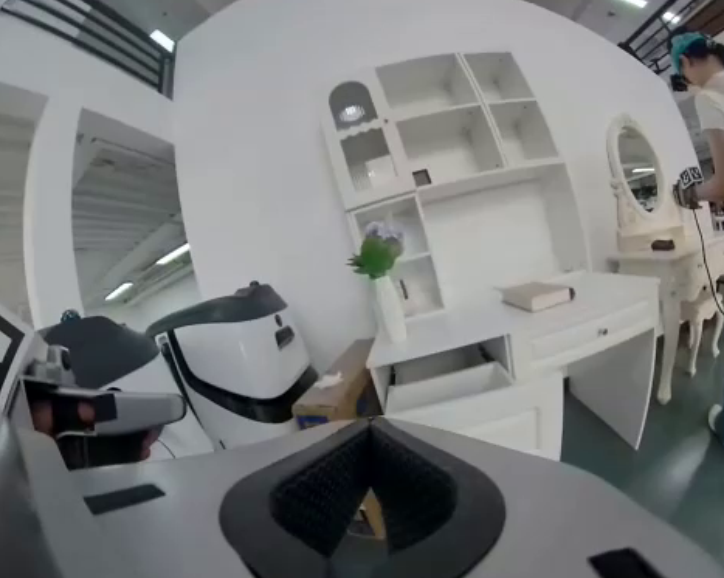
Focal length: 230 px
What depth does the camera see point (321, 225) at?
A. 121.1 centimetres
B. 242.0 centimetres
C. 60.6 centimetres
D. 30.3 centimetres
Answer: A.
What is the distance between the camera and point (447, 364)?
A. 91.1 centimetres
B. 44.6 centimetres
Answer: A.
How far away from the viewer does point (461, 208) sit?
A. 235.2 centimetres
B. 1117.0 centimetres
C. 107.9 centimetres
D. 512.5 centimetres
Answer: C.
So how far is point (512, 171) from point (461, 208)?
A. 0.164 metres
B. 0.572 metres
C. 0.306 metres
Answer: C.
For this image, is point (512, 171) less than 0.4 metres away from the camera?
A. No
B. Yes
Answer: A.
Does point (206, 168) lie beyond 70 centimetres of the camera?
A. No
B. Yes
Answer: B.
